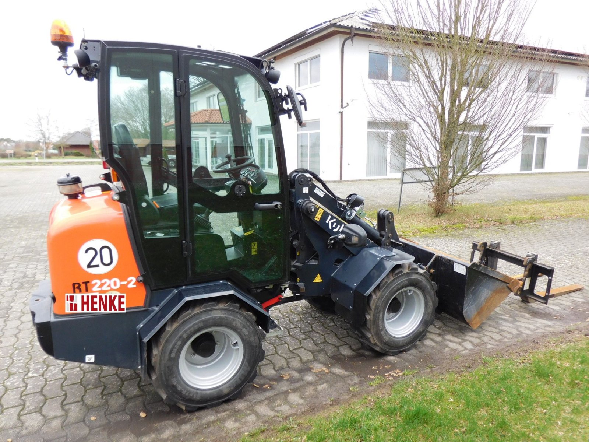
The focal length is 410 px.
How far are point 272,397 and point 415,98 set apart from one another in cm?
861

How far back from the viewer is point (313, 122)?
18.8m

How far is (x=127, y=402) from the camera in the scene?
10.6 feet

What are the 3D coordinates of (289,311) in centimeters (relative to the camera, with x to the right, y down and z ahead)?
(-6, 109, 499)

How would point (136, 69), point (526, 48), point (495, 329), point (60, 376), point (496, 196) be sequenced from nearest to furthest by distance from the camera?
point (136, 69) → point (60, 376) → point (495, 329) → point (526, 48) → point (496, 196)

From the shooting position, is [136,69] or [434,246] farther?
[434,246]

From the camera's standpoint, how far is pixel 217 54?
297 centimetres

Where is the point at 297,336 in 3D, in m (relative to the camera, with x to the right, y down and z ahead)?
(0.03, 1.22, 4.31)

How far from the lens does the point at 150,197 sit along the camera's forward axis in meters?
2.87

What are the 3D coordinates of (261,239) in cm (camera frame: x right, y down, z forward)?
(-27, 15, 336)

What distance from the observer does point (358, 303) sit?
3713 millimetres

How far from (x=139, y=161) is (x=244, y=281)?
1241mm

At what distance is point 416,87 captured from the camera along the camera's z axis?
9852 mm

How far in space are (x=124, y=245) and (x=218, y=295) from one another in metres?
0.75

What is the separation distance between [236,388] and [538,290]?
4.49m

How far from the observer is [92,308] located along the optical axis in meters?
2.79

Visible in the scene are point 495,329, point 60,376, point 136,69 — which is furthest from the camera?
point 495,329

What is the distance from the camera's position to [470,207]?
38.9 feet

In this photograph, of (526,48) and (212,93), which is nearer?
(212,93)

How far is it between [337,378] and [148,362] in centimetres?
158

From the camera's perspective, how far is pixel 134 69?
8.98 feet

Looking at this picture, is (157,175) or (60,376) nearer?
(157,175)

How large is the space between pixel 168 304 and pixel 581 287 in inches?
217
